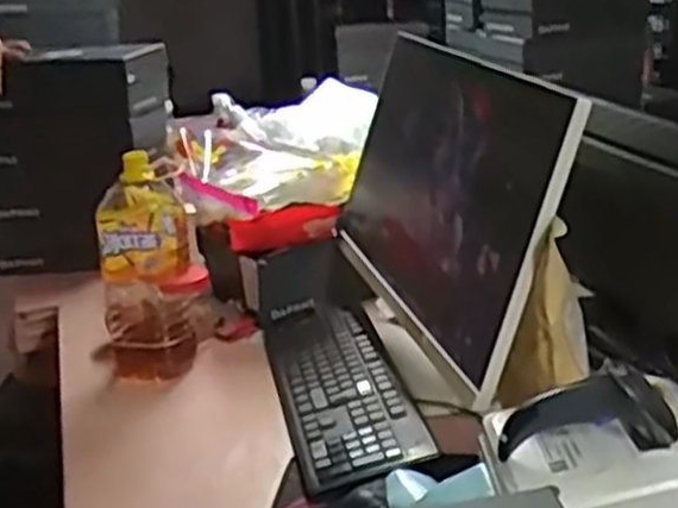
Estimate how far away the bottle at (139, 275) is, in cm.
125.0
